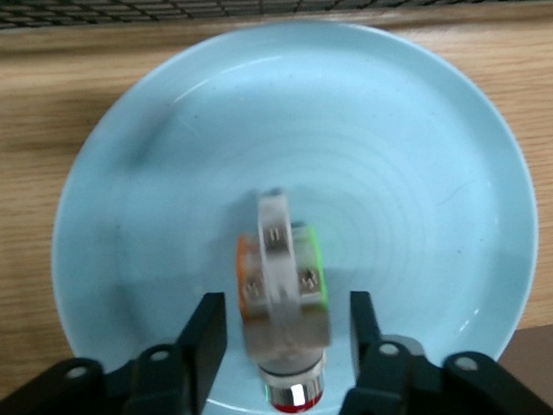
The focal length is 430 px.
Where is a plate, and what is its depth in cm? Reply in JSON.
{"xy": [401, 170], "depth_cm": 17.8}
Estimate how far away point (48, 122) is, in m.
0.158
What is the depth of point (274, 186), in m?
0.173
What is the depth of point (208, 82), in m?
0.156
